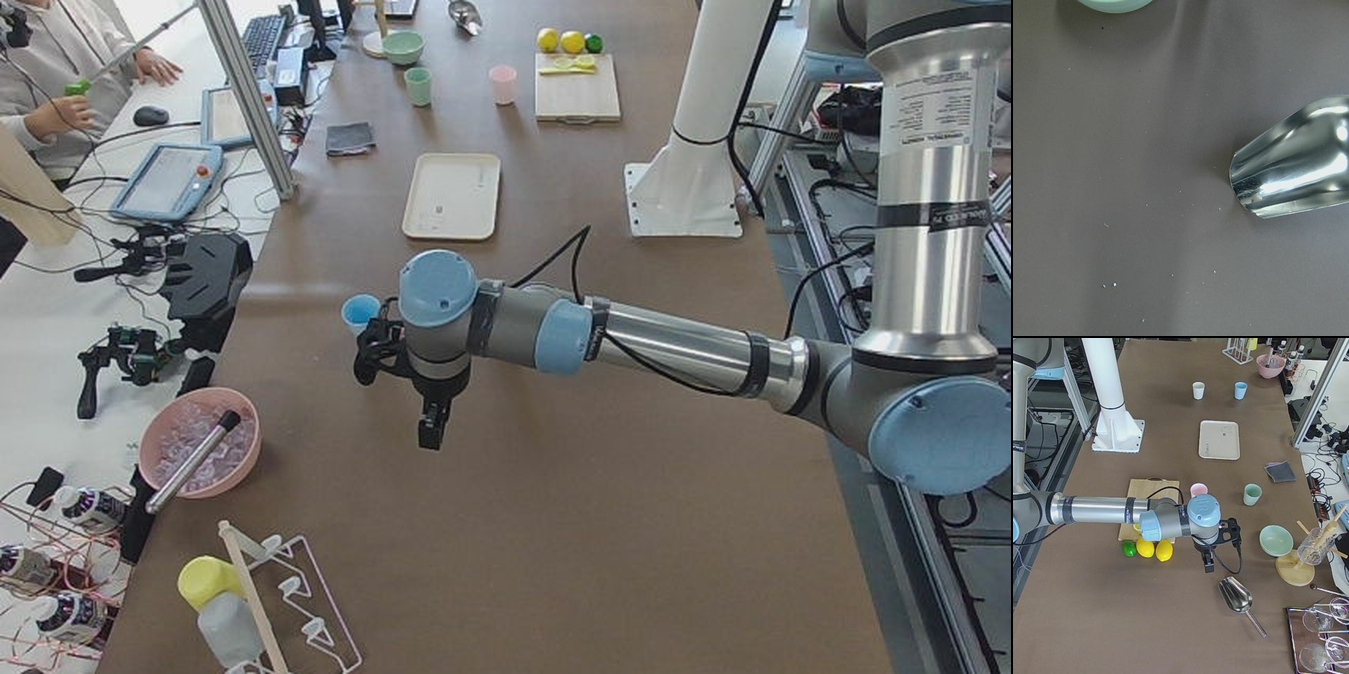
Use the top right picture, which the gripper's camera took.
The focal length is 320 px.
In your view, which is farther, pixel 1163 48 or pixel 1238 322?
pixel 1163 48

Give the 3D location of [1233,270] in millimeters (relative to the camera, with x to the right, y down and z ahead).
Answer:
(53, 103, 325)

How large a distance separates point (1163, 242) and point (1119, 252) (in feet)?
0.15

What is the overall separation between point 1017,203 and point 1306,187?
0.963ft

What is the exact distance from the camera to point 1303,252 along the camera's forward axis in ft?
1.06

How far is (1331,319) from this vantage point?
31.6 centimetres

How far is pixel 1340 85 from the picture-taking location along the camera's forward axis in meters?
0.34

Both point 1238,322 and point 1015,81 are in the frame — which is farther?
point 1015,81

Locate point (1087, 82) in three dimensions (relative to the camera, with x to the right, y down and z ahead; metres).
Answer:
(-0.101, -0.093, 0.350)

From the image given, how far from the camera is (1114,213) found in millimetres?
336

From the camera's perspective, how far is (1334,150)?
300 mm

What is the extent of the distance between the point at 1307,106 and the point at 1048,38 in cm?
28.3

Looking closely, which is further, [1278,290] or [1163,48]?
[1163,48]

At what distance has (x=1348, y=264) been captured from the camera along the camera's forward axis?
1.049 ft

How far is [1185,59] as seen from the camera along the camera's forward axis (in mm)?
347

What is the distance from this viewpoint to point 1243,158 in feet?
1.05

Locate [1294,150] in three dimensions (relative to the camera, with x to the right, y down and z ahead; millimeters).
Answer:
(107, -17, 306)

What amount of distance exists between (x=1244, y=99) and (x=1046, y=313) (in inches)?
11.82

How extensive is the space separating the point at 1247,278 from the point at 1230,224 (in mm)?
56

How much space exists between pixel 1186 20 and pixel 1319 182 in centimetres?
21.8

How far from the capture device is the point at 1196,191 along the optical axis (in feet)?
1.09
